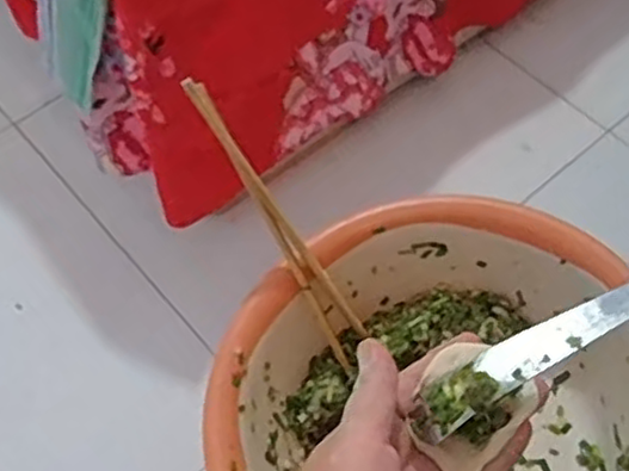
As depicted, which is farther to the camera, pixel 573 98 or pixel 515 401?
pixel 573 98

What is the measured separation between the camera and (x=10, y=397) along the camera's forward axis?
97.1 cm

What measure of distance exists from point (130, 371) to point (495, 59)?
65.5 cm

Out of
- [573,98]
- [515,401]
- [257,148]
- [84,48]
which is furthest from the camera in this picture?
[573,98]

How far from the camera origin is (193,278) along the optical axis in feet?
3.360

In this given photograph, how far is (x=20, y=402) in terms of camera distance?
0.967 metres

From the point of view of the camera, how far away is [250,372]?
0.514m

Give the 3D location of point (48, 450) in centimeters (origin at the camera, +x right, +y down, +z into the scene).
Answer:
(-29.3, 24.3, 92.9)

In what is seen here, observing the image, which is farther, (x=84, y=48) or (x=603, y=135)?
(x=603, y=135)

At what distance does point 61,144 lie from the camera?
116.5cm

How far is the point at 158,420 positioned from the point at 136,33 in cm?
42.6

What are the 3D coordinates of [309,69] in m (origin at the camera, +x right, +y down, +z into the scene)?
(-0.001, -0.194, 0.944)

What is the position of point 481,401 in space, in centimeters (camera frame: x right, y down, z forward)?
(7.1, 7.0, 32.4)

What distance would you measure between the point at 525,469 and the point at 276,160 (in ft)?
1.857

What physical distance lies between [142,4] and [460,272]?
0.395 meters

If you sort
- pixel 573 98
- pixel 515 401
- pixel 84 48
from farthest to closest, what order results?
pixel 573 98, pixel 84 48, pixel 515 401

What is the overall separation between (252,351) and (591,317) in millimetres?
245

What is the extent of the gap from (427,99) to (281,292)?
67.1 cm

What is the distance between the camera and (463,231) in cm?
54.5

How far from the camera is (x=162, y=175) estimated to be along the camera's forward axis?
0.866 m

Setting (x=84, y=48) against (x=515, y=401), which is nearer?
(x=515, y=401)

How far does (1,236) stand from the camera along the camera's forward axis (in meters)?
1.083

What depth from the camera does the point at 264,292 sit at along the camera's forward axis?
1.735ft
